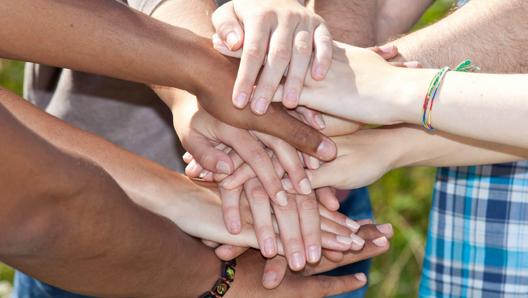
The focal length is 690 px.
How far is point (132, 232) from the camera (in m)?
0.564
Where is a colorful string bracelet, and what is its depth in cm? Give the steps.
Pixel: (435, 88)
Edge pixels: (422, 122), (464, 60)
Size in the image = √((464 - 422)² + (122 - 60)²) = 75 px
Actual size ≈ 7.0 cm
Distance from the camera = focal length × actual size / size in the image = 690 × 7.0 / 75 = 64.4 cm
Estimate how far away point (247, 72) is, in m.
0.650
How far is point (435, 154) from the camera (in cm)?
75.2
